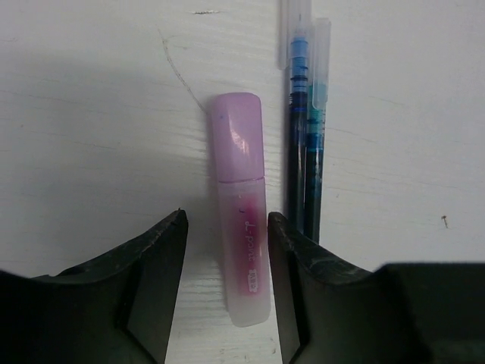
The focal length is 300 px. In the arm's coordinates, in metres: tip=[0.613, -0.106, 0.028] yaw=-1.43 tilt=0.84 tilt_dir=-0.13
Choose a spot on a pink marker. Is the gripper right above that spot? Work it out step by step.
Pink marker: pixel (246, 257)
Spot straight below the gripper: (226, 218)
Error right in the image ~ 0.009 m
Error up in the image ~ -0.020 m
Image right, in the arm's axes = (cos(yaw), sin(yaw)) = (cos(-1.43), sin(-1.43)) = (0.140, -0.990)
Image up, in the arm's axes = (-sin(yaw), cos(yaw)) = (0.990, 0.140)
Move = error right * image right + error up * image up = 0.009 * (0.140, -0.990) + (-0.020) * (0.990, 0.140) = (-0.019, -0.012) m
Goal = tip + move = (0.613, -0.106) + (-0.019, -0.012) = (0.594, -0.118) m
Length of the move = sqrt((-0.019)**2 + (-0.012)**2) = 0.022 m
Lined up (within 0.02 m)? 0.022 >= 0.02, so no
